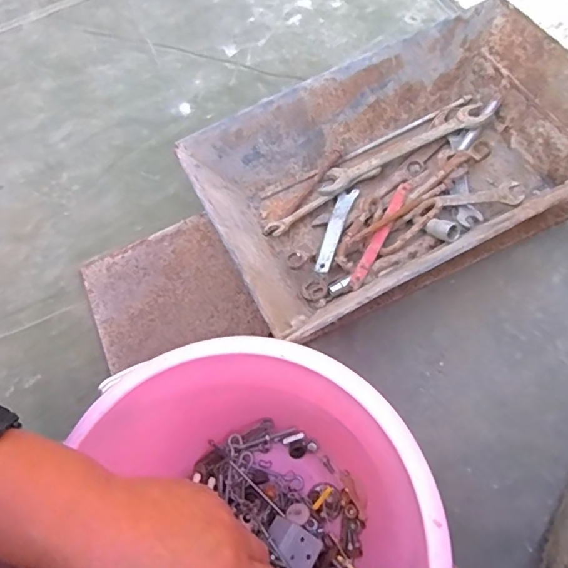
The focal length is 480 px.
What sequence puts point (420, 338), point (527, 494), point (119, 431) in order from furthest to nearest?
point (420, 338) → point (527, 494) → point (119, 431)

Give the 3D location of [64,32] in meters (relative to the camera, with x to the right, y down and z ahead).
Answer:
(-0.437, -0.500, 0.944)

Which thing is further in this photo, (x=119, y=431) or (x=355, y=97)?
(x=355, y=97)

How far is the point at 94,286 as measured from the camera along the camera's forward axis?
2.309ft

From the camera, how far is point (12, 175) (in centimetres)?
81.3

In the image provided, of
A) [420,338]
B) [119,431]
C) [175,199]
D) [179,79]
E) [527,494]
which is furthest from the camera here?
[179,79]

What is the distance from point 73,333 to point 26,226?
8.79 inches

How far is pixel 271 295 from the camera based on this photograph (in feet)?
1.87

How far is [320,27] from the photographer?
2.903 feet

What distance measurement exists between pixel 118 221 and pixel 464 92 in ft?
1.92

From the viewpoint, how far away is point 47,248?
750 millimetres

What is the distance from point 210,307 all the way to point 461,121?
0.46m

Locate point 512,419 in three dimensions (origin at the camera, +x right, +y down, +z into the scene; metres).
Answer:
(0.273, 0.162, 0.567)

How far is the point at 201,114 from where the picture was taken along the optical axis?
2.748 feet

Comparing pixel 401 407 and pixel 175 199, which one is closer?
pixel 401 407

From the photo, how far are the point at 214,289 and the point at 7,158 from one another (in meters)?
0.47

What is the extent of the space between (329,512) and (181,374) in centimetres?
27.7

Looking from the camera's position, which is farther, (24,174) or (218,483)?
(24,174)

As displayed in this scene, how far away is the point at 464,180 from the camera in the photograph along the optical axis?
68.4 cm

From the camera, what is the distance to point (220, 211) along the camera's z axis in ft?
2.03

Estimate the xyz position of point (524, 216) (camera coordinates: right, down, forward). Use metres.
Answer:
(0.276, -0.077, 0.545)

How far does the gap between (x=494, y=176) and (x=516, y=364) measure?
27.9 centimetres

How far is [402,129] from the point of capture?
74.7 centimetres
